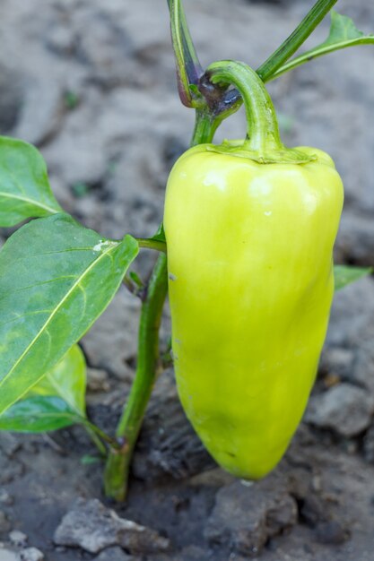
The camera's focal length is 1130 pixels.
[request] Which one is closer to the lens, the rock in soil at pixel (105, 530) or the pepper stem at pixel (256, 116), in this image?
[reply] The pepper stem.
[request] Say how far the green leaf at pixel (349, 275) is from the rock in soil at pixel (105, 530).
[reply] 0.136 m.
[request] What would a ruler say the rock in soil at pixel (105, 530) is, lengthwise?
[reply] 0.040 m.
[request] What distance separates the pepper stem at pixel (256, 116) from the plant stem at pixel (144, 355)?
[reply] 0.100 m.
